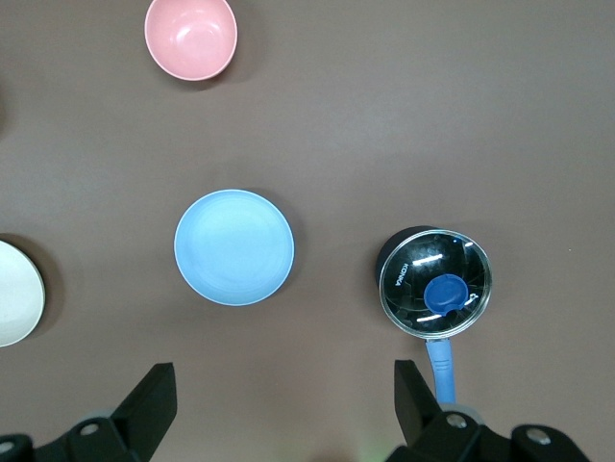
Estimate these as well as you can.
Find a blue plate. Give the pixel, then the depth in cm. [234, 246], 64.3 cm
